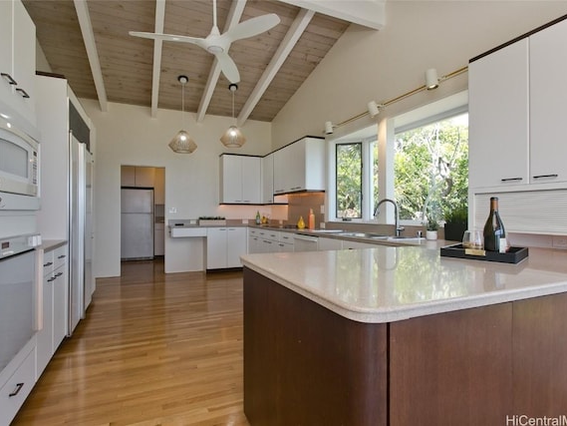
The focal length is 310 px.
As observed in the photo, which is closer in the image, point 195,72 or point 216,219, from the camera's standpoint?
point 195,72

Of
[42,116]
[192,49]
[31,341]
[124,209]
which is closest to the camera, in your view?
[31,341]

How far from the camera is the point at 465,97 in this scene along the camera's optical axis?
2808mm

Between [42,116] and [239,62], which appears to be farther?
[239,62]

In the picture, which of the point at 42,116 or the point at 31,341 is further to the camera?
the point at 42,116

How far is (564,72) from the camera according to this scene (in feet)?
5.84

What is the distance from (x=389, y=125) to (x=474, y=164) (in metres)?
1.47

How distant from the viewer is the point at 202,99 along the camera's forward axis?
5.25 meters

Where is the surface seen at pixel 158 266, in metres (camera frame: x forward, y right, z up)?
(6.35, -2.59, -1.12)

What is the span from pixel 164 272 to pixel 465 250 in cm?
516

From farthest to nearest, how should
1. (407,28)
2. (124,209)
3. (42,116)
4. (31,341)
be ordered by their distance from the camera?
(124,209) → (407,28) → (42,116) → (31,341)

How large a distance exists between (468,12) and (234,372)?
3.43m

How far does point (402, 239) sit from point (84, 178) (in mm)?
3149

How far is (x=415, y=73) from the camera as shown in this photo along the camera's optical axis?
322 cm

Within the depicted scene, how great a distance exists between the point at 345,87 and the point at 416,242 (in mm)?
2547

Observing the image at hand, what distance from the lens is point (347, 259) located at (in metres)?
1.52

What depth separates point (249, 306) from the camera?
155 cm

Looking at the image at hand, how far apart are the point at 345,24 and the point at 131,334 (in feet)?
14.6

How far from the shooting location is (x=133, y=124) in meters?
5.42

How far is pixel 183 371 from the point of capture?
2148mm

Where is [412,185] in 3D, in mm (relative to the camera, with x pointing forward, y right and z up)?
(3573, 1435, 312)

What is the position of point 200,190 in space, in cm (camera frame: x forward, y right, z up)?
(597, -161, 44)

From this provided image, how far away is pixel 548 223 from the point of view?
6.19ft
